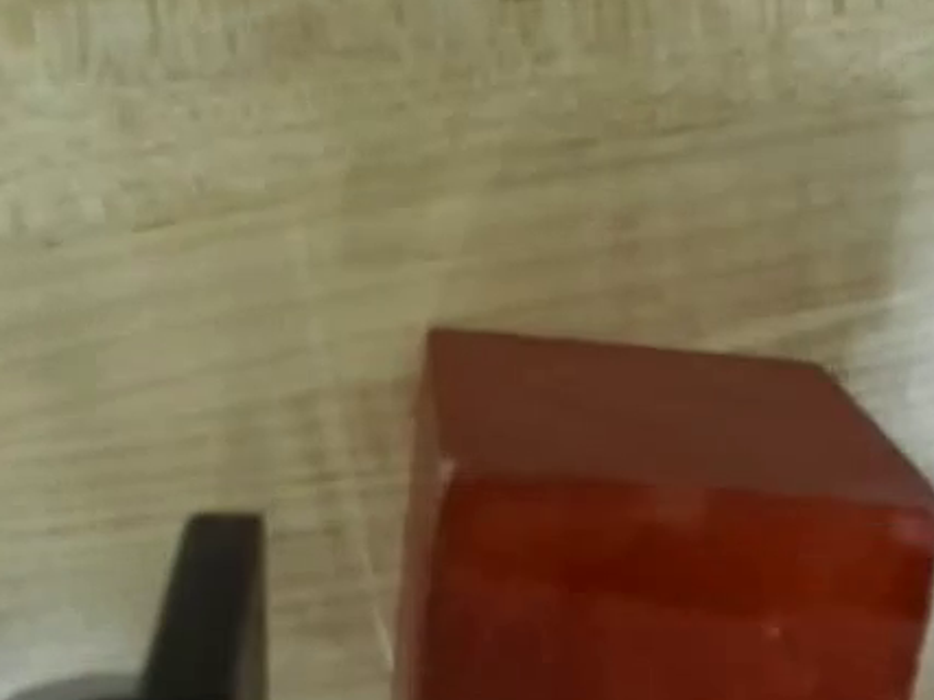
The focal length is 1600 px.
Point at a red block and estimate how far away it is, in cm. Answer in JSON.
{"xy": [668, 550], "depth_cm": 15.3}
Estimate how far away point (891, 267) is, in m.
0.20
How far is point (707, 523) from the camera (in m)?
0.15
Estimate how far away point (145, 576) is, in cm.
21.1
